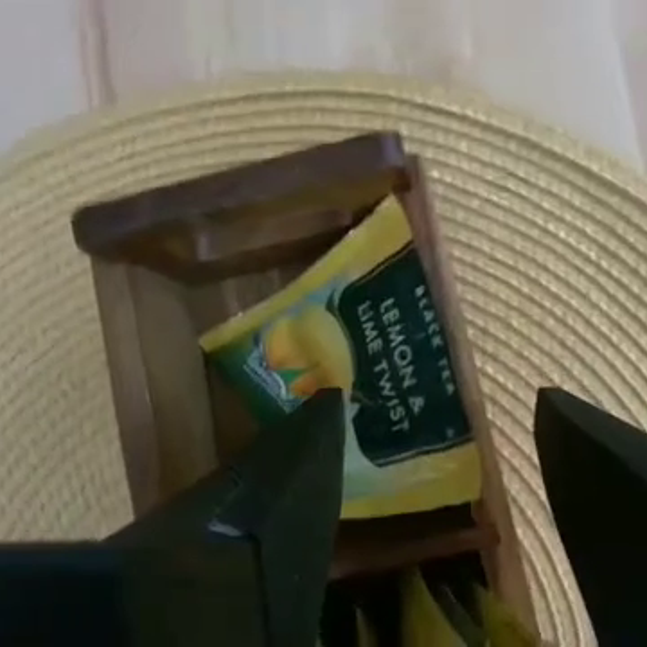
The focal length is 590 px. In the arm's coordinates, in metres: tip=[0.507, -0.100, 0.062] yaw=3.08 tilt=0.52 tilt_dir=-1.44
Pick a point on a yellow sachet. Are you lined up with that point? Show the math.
Yellow sachet: at (365, 362)
Spot straight below the gripper: (454, 418)
Gap right in the picture: about -0.019 m
Gap up in the picture: about 0.012 m
Picture right, in the arm's axes = (cos(yaw), sin(yaw)) = (cos(3.08), sin(3.08)) = (-0.998, 0.062)
Picture up, in the arm's axes = (-sin(yaw), cos(yaw)) = (-0.062, -0.998)
Move = gap right * picture right + gap up * picture up = -0.019 * (-0.998, 0.062) + 0.012 * (-0.062, -0.998) = (0.018, -0.013) m
Target = tip + move = (0.507, -0.100) + (0.018, -0.013) = (0.525, -0.113) m
Length of the move = sqrt(0.018^2 + (-0.013)^2) = 0.022 m
Lined up (within 0.02 m)? 0.022 >= 0.02, so no
